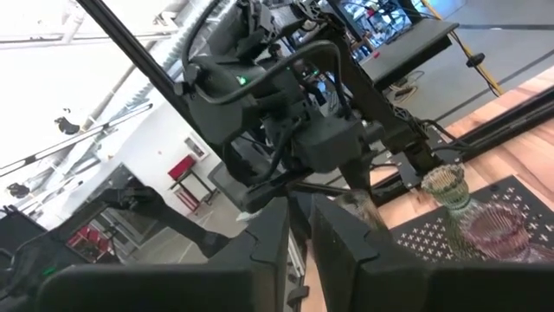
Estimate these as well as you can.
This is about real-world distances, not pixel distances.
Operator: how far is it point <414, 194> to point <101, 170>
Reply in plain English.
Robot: 519.0 cm
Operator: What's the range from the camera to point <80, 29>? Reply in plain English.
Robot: 292.3 cm or so.
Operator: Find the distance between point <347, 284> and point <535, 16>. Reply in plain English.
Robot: Approximately 397.2 cm.
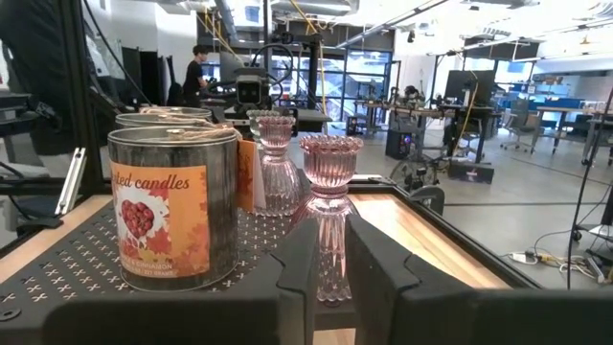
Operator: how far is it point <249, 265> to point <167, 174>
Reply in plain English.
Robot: 9.2 cm
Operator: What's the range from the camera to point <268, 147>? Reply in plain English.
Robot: 31.6 cm or so.
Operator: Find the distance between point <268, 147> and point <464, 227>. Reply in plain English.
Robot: Approximately 283.1 cm.
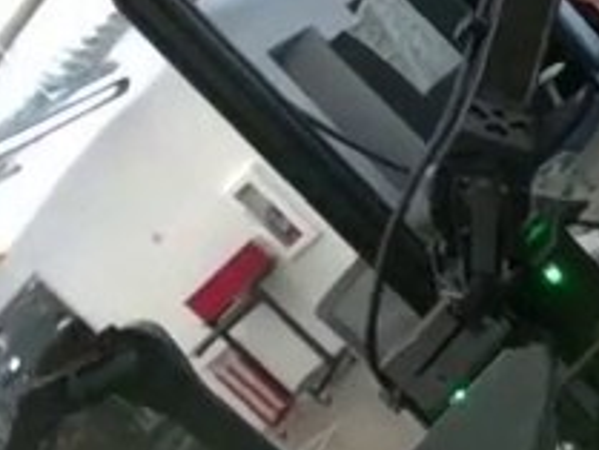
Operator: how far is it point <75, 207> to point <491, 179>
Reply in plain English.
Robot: 522.8 cm
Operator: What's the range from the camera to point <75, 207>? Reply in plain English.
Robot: 555.5 cm or so.
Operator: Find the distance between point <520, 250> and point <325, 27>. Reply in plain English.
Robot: Approximately 489.3 cm.
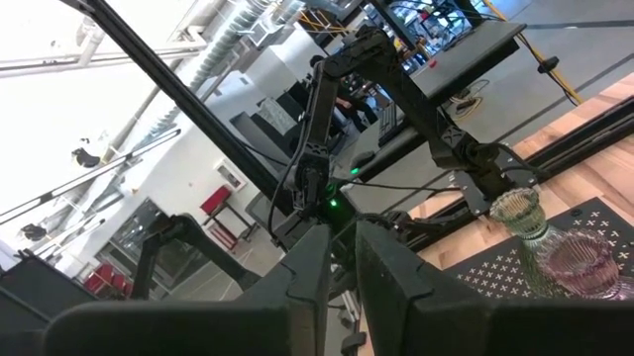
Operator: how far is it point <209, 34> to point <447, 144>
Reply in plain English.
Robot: 455.5 cm
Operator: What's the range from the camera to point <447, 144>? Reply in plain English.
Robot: 57.9 cm or so.
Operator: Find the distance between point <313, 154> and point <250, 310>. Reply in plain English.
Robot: Approximately 47.7 cm.
